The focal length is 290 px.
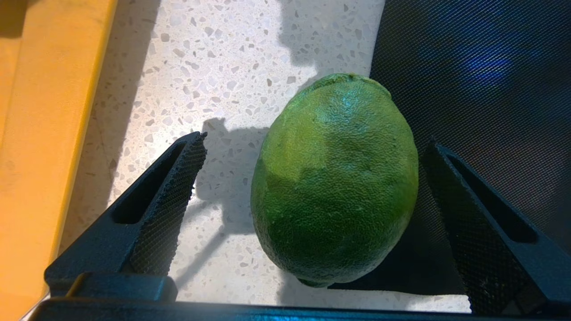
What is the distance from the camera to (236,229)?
0.14m

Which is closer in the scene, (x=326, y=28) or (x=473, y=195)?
(x=473, y=195)

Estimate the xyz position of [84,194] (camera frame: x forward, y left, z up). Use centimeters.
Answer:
(13.1, 9.3, -1.6)

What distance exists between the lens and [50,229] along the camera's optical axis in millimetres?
106

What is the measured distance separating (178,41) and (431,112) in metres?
0.13

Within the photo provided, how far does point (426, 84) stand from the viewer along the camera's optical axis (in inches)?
5.66

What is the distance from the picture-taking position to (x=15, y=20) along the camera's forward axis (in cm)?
11.2

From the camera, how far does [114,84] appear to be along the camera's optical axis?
12.8cm

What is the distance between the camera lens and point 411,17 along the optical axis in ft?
0.46

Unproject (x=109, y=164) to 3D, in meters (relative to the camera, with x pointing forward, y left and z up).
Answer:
(0.131, 0.082, -0.002)

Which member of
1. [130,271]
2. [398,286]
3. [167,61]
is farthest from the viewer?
[398,286]

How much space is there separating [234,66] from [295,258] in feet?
0.30

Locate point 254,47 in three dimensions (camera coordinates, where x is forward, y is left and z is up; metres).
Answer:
(0.135, 0.016, 0.053)

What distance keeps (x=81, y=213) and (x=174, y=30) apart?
95 millimetres

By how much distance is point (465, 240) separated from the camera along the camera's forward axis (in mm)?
85

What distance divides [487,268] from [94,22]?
0.14 metres

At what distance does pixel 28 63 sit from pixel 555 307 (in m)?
0.16

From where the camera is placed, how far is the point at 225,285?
0.460 feet

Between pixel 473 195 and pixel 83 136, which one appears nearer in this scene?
pixel 473 195

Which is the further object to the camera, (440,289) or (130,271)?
(440,289)

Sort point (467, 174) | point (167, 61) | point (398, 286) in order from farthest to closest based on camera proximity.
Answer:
point (398, 286), point (167, 61), point (467, 174)

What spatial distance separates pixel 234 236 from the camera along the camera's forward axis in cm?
14.0

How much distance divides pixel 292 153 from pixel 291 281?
0.09m
